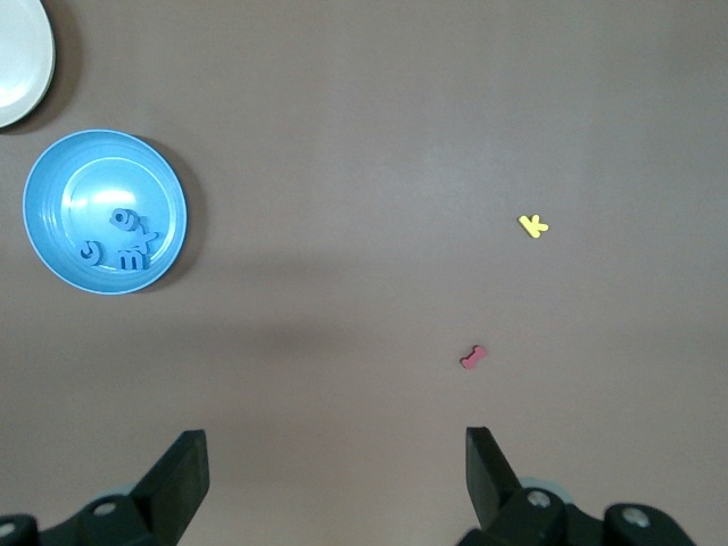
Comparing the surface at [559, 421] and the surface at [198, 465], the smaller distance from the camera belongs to the surface at [198, 465].
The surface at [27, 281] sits 56.4cm from the camera.
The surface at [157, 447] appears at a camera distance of 59.0cm.
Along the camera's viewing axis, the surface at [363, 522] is 60.2cm out.
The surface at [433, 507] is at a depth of 59.9cm.
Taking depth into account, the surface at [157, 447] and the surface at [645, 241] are 69.4cm apart.
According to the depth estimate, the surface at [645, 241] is 55.4cm from the camera.
